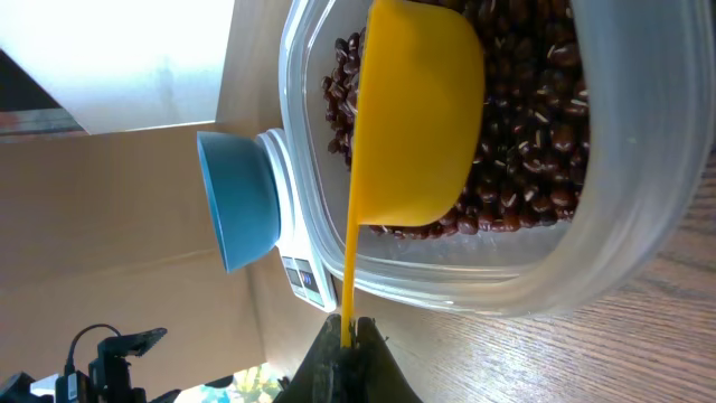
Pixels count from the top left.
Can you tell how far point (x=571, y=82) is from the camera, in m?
0.096 meters.
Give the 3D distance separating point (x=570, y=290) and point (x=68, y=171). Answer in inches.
51.5 inches.
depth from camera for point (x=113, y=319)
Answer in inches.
41.4 inches.
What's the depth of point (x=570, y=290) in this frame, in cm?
6.3 centimeters.
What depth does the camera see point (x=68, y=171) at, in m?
1.039 meters.
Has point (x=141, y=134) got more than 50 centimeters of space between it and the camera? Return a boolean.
True
